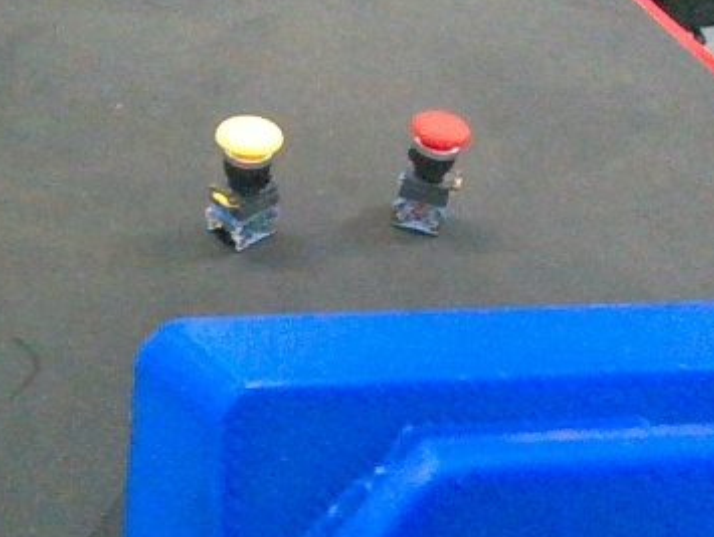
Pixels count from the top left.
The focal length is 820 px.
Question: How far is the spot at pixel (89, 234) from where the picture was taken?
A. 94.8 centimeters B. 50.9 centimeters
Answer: B.

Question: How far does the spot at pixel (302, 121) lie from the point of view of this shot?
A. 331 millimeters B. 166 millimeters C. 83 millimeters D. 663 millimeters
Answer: D.

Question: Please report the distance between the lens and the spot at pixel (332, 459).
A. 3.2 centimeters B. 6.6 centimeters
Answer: B.

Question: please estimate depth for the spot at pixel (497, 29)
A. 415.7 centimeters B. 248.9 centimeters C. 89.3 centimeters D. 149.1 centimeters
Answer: C.

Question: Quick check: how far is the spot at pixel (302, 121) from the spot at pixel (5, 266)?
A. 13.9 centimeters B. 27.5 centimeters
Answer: B.

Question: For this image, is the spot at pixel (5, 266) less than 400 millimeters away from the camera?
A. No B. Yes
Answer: A.

